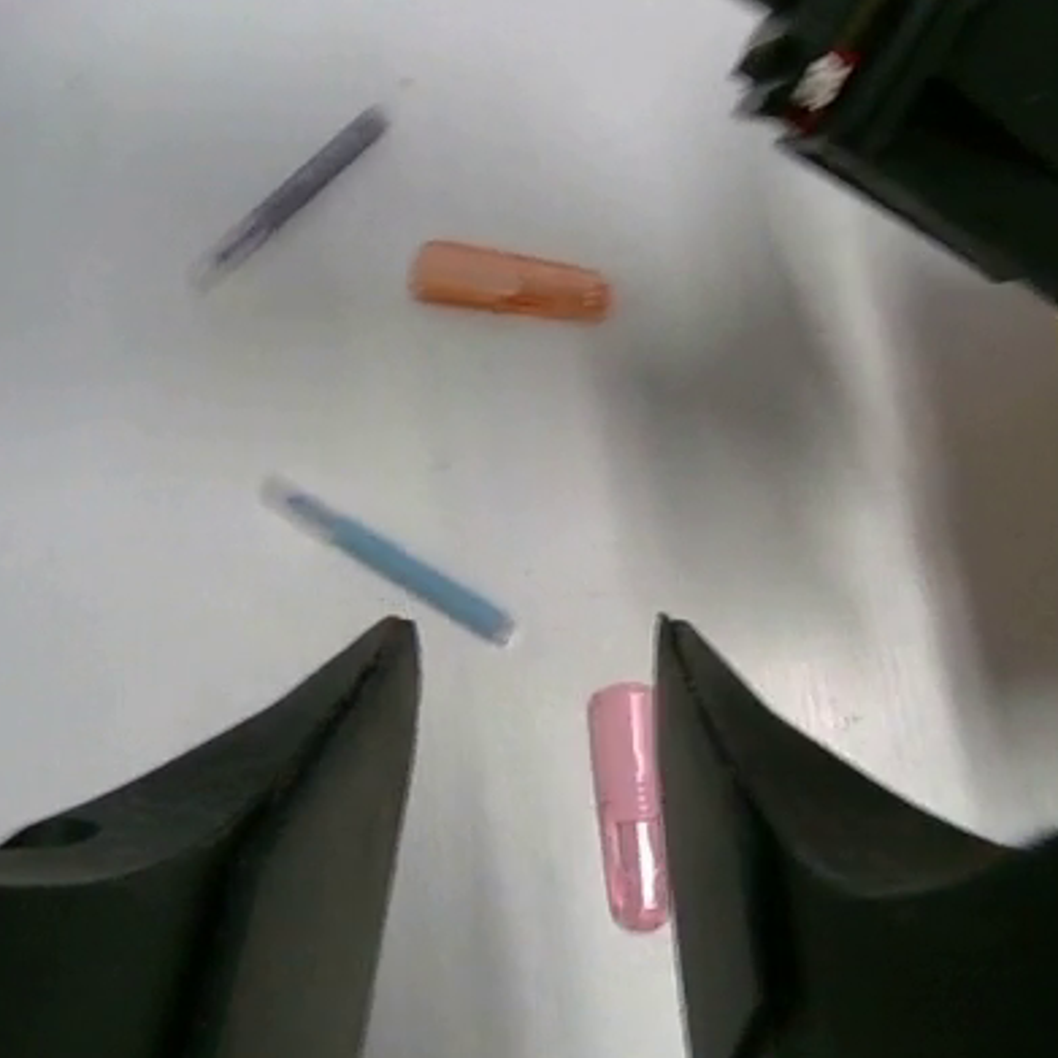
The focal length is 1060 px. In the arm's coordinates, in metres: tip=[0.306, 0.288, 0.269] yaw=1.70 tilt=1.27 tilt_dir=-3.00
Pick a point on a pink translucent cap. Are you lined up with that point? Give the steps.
Pink translucent cap: at (623, 726)
Spot straight below the gripper: (586, 832)
Error right in the image ≈ 0.014 m
Error up in the image ≈ 0.037 m
Image right, in the arm's axes = (cos(yaw), sin(yaw)) = (cos(1.70), sin(1.70)) = (-0.129, 0.992)
Image up, in the arm's axes = (-sin(yaw), cos(yaw)) = (-0.992, -0.129)
Move = error right * image right + error up * image up = 0.014 * (-0.129, 0.992) + 0.037 * (-0.992, -0.129) = (-0.039, 0.009) m
New position = tip + move = (0.306, 0.288) + (-0.039, 0.009) = (0.267, 0.297) m
Distance to move = sqrt((-0.039)^2 + 0.009^2) = 0.040 m
Lined up (within 0.02 m)? 0.040 >= 0.02, so no
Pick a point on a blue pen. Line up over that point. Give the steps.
Blue pen: at (372, 550)
Spot straight below the gripper: (586, 832)
Error right in the image ≈ -0.085 m
Error up in the image ≈ 0.106 m
Image right, in the arm's axes = (cos(yaw), sin(yaw)) = (cos(1.70), sin(1.70)) = (-0.129, 0.992)
Image up, in the arm's axes = (-sin(yaw), cos(yaw)) = (-0.992, -0.129)
Move = error right * image right + error up * image up = -0.085 * (-0.129, 0.992) + 0.106 * (-0.992, -0.129) = (-0.094, -0.098) m
New position = tip + move = (0.306, 0.288) + (-0.094, -0.098) = (0.212, 0.190) m
Distance to move = sqrt((-0.094)^2 + (-0.098)^2) = 0.136 m
Lined up to begin with (within 0.02 m)? 0.136 >= 0.02, so no
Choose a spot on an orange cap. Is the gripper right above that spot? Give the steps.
Orange cap: at (455, 274)
Spot straight below the gripper: (586, 832)
Error right in the image ≈ -0.056 m
Error up in the image ≈ 0.227 m
Image right, in the arm's axes = (cos(yaw), sin(yaw)) = (cos(1.70), sin(1.70)) = (-0.129, 0.992)
Image up, in the arm's axes = (-sin(yaw), cos(yaw)) = (-0.992, -0.129)
Move = error right * image right + error up * image up = -0.056 * (-0.129, 0.992) + 0.227 * (-0.992, -0.129) = (-0.218, -0.085) m
New position = tip + move = (0.306, 0.288) + (-0.218, -0.085) = (0.088, 0.203) m
Distance to move = sqrt((-0.218)^2 + (-0.085)^2) = 0.234 m
Lined up (within 0.02 m)? 0.234 >= 0.02, so no
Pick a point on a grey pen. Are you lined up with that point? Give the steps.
Grey pen: at (358, 133)
Spot straight below the gripper: (586, 832)
Error right in the image ≈ -0.107 m
Error up in the image ≈ 0.309 m
Image right, in the arm's axes = (cos(yaw), sin(yaw)) = (cos(1.70), sin(1.70)) = (-0.129, 0.992)
Image up, in the arm's axes = (-sin(yaw), cos(yaw)) = (-0.992, -0.129)
Move = error right * image right + error up * image up = -0.107 * (-0.129, 0.992) + 0.309 * (-0.992, -0.129) = (-0.293, -0.146) m
New position = tip + move = (0.306, 0.288) + (-0.293, -0.146) = (0.013, 0.142) m
Distance to move = sqrt((-0.293)^2 + (-0.146)^2) = 0.327 m
Lined up (within 0.02 m)? 0.327 >= 0.02, so no
